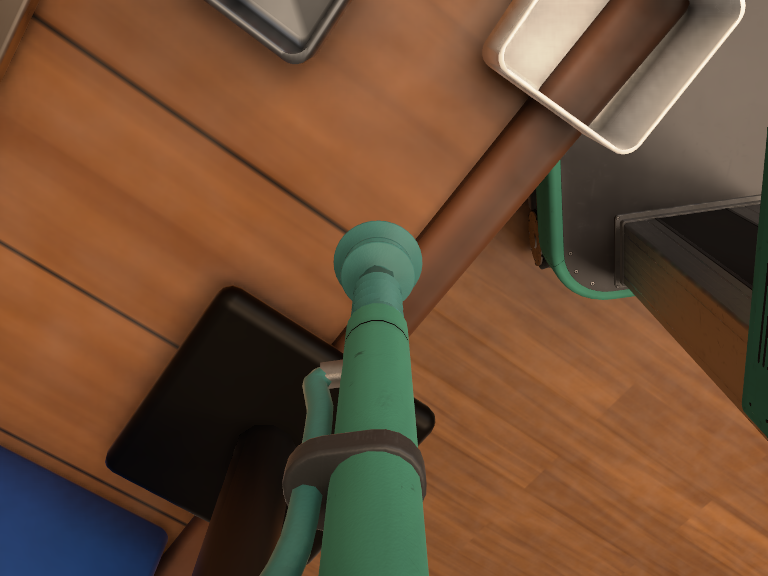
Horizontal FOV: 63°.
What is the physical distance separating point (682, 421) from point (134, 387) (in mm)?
1522

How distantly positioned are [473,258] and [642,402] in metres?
1.358

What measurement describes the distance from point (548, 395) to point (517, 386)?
0.085 m

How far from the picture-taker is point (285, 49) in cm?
31.5

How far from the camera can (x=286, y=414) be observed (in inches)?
16.99

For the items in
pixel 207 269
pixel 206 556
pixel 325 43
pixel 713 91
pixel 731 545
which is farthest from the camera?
pixel 731 545

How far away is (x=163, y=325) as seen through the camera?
431mm

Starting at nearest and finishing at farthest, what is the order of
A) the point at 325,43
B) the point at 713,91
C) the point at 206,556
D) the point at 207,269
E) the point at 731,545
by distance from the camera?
the point at 206,556
the point at 325,43
the point at 207,269
the point at 713,91
the point at 731,545

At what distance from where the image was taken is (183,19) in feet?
1.161

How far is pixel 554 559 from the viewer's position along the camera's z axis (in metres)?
1.795

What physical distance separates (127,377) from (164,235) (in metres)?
0.115

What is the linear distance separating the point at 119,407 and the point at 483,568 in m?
1.608

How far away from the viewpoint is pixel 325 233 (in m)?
0.405

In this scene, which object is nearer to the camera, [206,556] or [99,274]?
[206,556]

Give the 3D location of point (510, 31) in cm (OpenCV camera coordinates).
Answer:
(6.2, -12.5, 30.4)

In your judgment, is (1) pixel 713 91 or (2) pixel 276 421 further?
(1) pixel 713 91

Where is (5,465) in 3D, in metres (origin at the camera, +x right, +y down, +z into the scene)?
(-0.277, 0.130, 0.456)

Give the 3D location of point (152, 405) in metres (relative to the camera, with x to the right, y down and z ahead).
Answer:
(-0.160, 0.081, 0.430)

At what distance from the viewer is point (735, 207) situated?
3.581 feet

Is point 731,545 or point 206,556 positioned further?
point 731,545

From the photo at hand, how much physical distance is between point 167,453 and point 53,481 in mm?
103

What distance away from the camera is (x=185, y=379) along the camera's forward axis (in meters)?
0.420

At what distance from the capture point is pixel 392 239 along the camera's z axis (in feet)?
0.734
